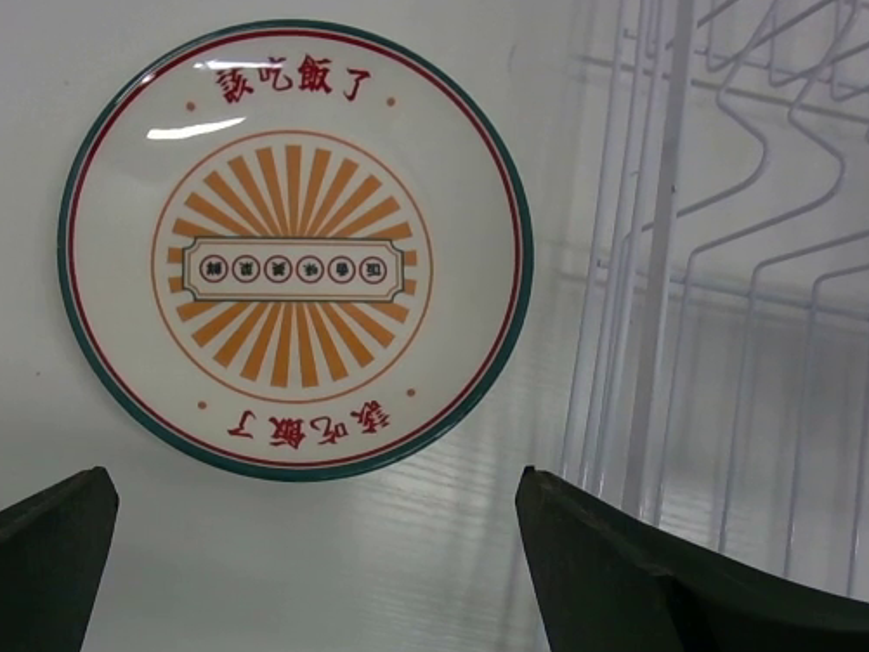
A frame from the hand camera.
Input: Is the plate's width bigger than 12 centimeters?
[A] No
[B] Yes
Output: B
